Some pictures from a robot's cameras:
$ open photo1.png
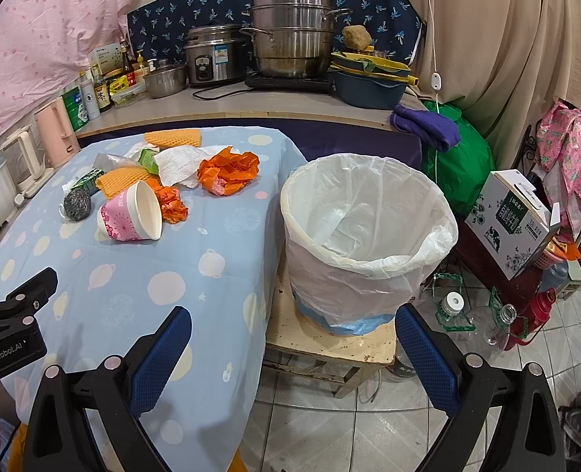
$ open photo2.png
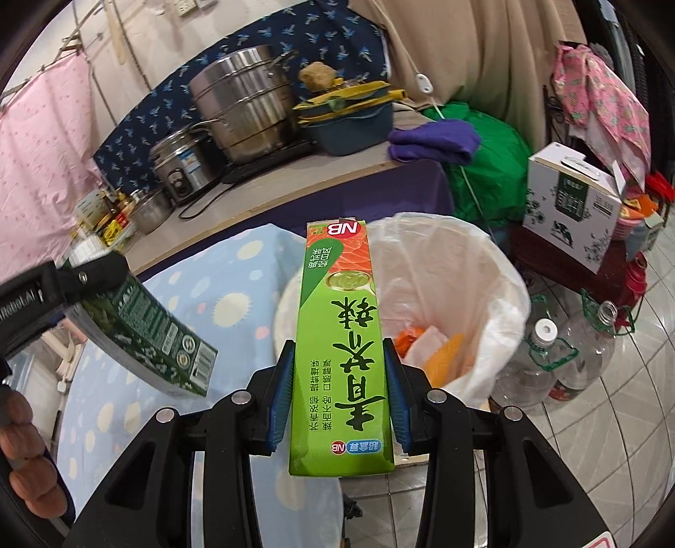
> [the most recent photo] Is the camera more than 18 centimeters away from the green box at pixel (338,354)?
no
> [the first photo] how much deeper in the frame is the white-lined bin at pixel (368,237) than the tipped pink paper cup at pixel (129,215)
I'd say 23.4 centimeters.
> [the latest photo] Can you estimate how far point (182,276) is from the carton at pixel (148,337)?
Somewhere around 40.1 centimeters.
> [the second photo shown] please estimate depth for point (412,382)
Approximately 8.6 centimeters.
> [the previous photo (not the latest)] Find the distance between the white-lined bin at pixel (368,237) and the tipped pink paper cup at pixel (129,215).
I'd say 43.4 centimeters.
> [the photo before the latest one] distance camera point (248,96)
It's 68.2 centimeters away.
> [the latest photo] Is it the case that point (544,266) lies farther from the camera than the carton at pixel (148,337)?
yes
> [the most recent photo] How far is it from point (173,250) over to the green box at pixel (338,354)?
I'd say 60.1 centimeters.
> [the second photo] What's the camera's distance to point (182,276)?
46.4 centimeters from the camera.
